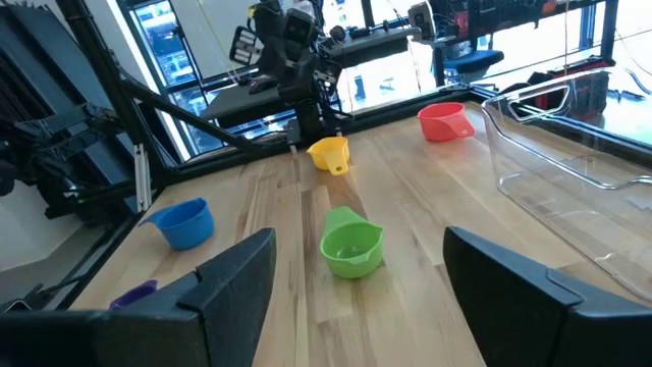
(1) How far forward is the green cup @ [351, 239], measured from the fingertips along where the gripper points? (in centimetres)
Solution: Roughly 23.6 centimetres.
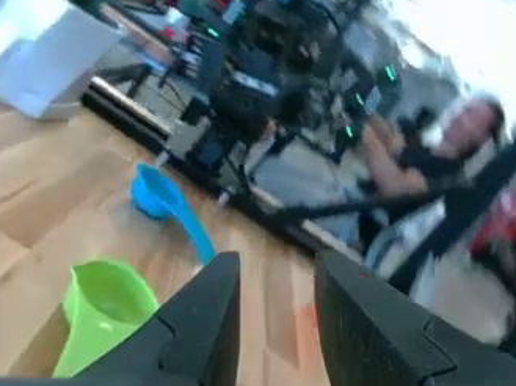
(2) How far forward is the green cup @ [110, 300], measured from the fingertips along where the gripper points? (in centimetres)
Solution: Roughly 23.8 centimetres.
